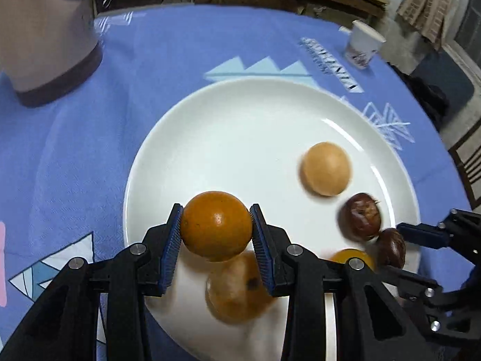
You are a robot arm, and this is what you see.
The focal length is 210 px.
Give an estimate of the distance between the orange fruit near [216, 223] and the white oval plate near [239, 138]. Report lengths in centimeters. 10.6 cm
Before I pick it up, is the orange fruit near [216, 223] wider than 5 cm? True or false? false
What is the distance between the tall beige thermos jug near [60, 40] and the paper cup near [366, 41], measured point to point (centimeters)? 47.8 cm
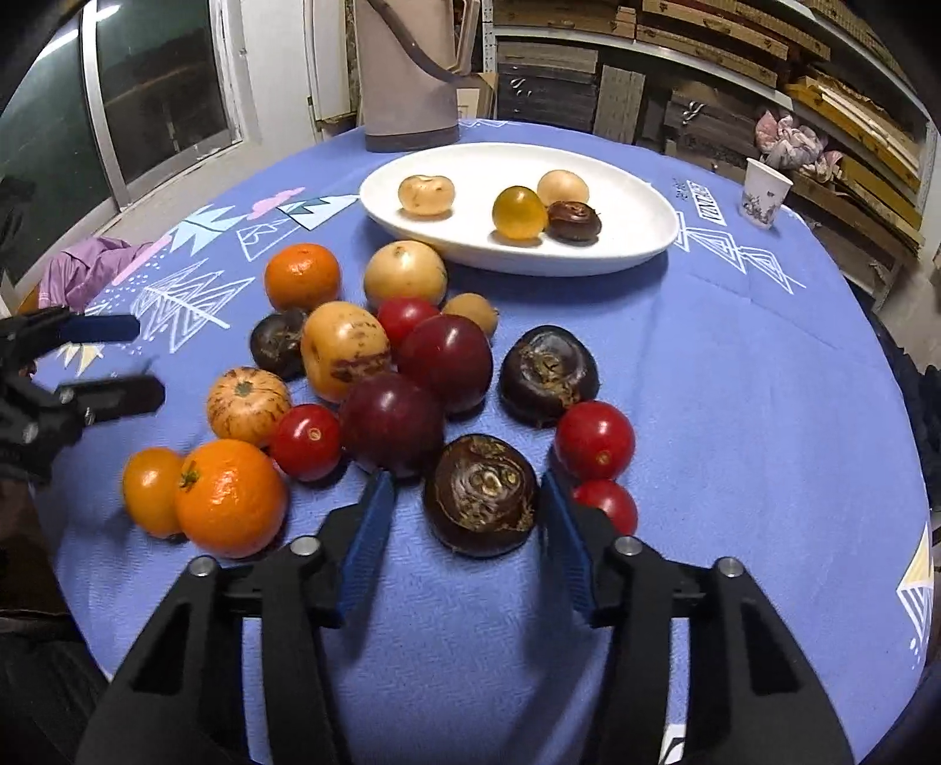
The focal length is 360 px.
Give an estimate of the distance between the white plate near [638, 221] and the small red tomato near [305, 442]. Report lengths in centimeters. 29.4 cm
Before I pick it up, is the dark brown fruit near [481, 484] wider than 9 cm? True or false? false
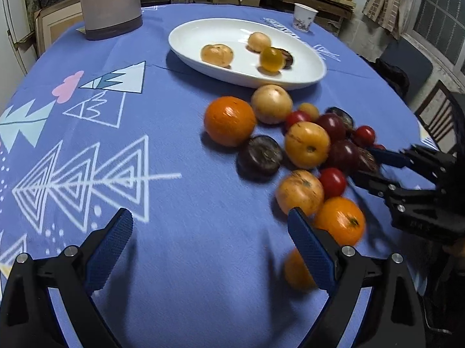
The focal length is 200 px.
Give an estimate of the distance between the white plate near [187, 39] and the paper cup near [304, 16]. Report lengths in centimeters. 40.2 cm
